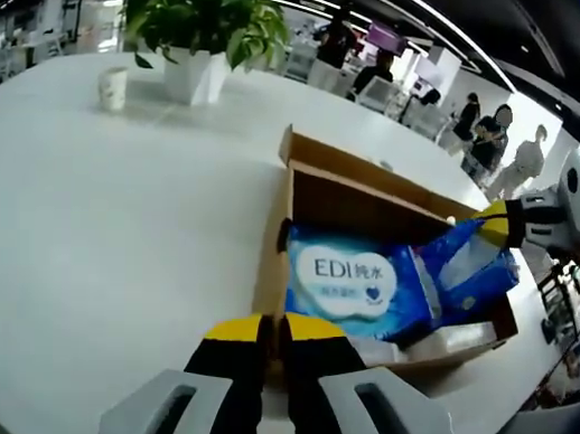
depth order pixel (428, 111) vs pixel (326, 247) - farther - pixel (428, 111)
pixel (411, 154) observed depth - 27.2 inches
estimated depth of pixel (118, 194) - 8.8 inches
